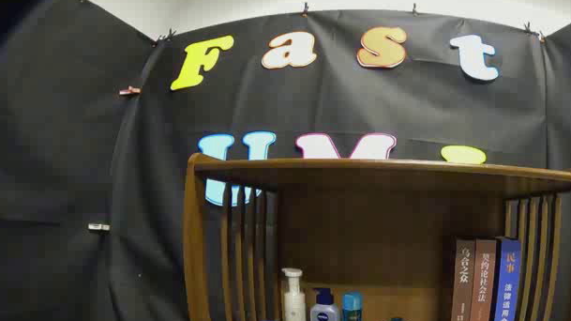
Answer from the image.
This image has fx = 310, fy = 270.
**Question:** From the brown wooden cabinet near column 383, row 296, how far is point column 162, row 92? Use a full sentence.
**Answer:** In the real scene, the brown wooden cabinet near column 383, row 296 and point column 162, row 92 are separated by 52.9 inches, point to point.

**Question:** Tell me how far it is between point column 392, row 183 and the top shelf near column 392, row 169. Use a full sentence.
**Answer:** A straight line from point column 392, row 183 to the top shelf near column 392, row 169 would be 5.6 inches long.

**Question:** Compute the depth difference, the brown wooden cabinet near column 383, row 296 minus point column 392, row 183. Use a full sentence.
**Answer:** Depth-wise, the brown wooden cabinet near column 383, row 296 exceeds point column 392, row 183 by 4.2 inches.

